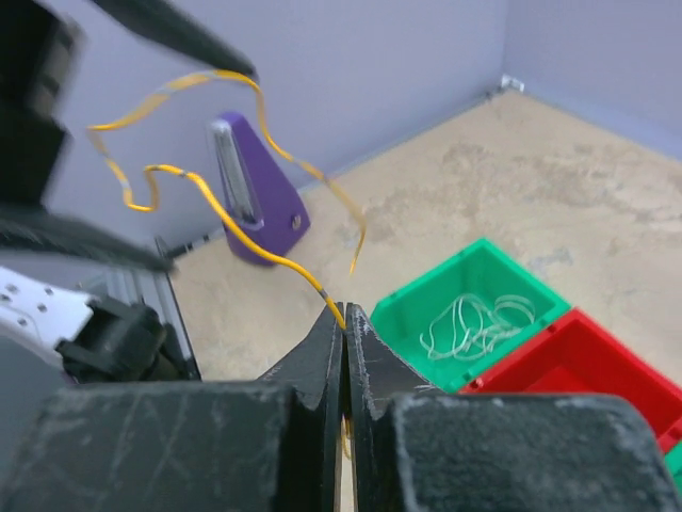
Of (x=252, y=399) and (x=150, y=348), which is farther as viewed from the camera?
(x=150, y=348)

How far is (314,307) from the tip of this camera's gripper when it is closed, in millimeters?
398

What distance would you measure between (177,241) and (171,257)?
42 millimetres

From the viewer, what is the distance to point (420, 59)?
737mm

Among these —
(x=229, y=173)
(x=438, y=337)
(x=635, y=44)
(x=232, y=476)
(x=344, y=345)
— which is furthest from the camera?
(x=635, y=44)

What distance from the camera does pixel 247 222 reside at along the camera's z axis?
1.896ft

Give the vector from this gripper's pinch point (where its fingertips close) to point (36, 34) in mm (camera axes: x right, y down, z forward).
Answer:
(-132, -115, 28)

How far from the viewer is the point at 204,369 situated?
514 millimetres

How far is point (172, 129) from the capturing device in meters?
0.61

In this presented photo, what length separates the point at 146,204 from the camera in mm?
653

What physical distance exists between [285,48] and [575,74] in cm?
48.5

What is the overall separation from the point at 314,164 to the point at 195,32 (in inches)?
24.06

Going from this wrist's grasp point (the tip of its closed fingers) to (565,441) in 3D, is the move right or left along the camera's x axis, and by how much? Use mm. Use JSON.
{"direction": "right", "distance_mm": 17}

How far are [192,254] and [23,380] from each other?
0.28 meters

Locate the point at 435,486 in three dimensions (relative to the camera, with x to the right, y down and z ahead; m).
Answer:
(0.006, 0.016, 0.029)

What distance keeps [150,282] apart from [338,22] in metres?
0.49

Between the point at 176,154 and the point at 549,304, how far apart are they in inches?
21.54

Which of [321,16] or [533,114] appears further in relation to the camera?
[533,114]

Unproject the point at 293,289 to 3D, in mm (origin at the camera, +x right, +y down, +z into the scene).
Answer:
(-76, 37, 570)

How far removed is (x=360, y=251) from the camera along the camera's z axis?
59.2 cm

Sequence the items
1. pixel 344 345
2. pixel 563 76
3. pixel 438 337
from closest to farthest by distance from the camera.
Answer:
pixel 344 345 → pixel 438 337 → pixel 563 76

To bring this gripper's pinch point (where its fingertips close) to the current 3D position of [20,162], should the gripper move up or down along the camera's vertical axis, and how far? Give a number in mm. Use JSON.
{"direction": "up", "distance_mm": 61}

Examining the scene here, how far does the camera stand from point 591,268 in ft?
1.63

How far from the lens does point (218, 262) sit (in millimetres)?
636

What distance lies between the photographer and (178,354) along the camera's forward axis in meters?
0.53

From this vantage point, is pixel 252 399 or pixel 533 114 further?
pixel 533 114

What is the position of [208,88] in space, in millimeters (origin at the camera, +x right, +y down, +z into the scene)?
(-202, -250, 597)
